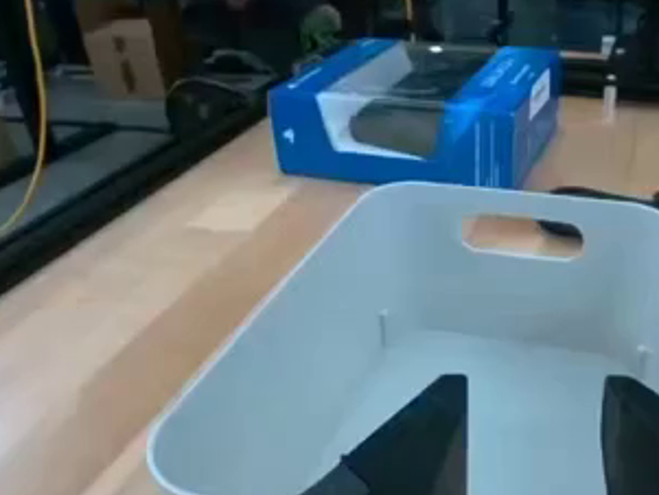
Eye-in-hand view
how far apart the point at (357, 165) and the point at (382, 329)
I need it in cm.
About 21.5 cm.

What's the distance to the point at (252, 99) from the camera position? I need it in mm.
It's about 693 mm away.

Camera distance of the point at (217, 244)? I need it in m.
The camera is 0.486 m from the point at (217, 244).

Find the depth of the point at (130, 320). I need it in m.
The point at (130, 320) sits about 0.416 m away.

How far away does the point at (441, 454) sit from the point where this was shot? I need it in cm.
7.7 cm.

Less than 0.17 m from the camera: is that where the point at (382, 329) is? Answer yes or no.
No

